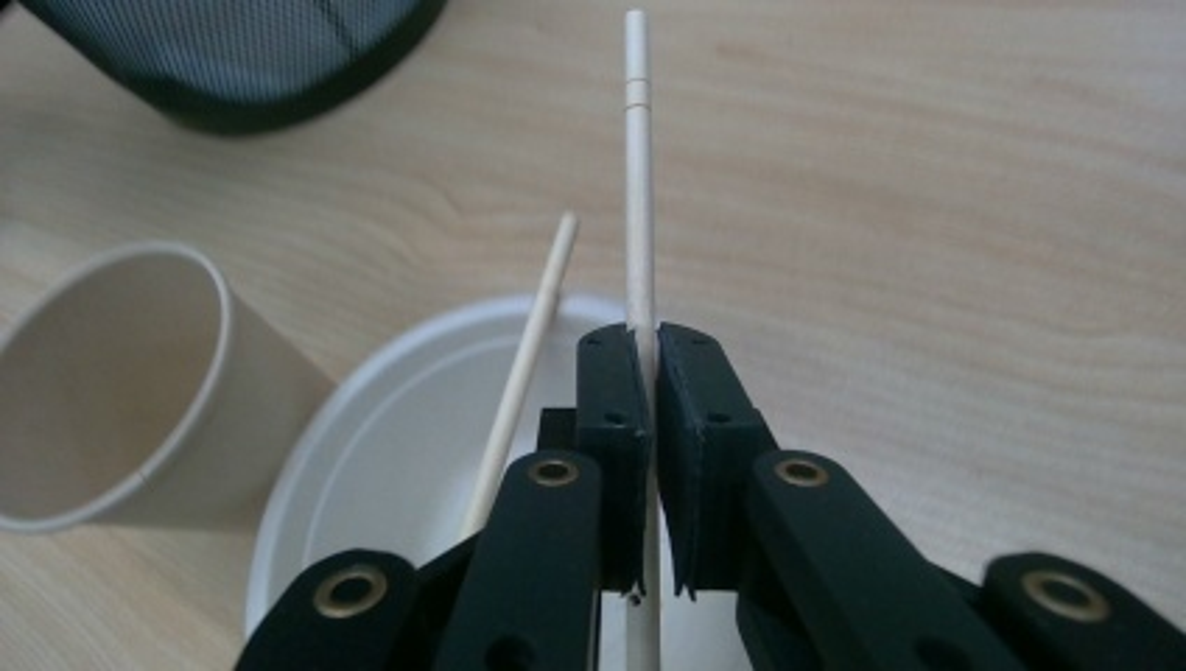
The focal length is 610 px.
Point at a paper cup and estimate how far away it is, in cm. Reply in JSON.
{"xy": [163, 395], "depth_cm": 18.9}
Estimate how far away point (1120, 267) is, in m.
0.178
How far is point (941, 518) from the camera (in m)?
0.161
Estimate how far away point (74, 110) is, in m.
0.356
